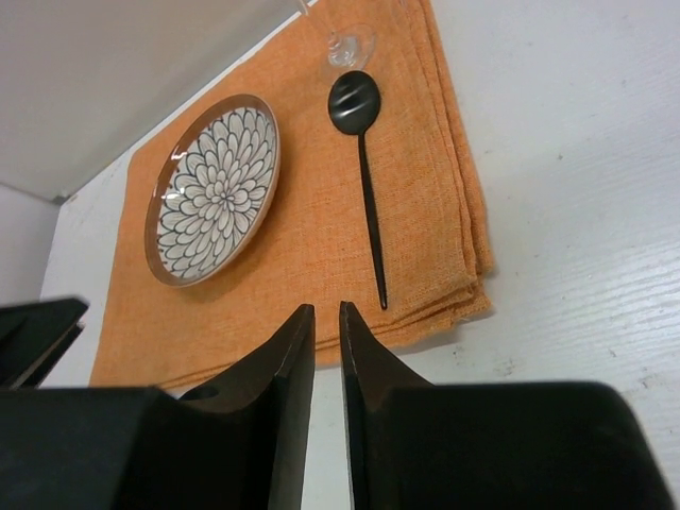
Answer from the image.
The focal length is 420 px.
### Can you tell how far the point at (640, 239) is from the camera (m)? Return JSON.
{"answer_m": 0.218}

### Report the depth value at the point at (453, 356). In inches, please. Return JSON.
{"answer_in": 10.2}

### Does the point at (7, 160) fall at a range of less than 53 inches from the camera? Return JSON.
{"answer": true}

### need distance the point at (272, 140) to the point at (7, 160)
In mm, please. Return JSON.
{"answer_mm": 616}

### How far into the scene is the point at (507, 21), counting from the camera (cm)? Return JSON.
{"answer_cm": 30.9}

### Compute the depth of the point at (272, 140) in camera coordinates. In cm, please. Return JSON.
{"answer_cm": 39.3}

